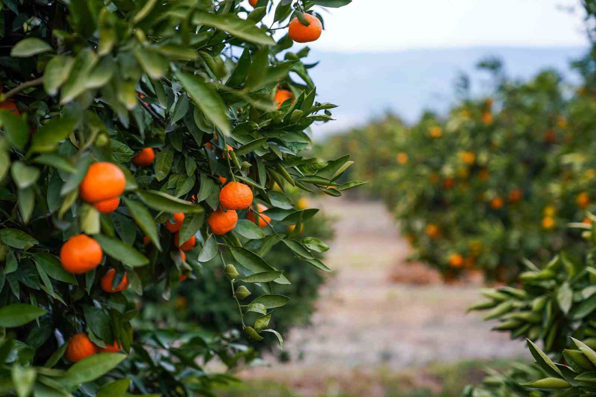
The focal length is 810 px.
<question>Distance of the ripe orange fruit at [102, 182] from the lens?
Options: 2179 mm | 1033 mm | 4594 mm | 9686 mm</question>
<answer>1033 mm</answer>
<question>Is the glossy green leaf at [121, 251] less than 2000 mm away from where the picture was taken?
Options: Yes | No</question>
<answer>Yes</answer>
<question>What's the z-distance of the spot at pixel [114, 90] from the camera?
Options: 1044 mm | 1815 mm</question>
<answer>1044 mm</answer>
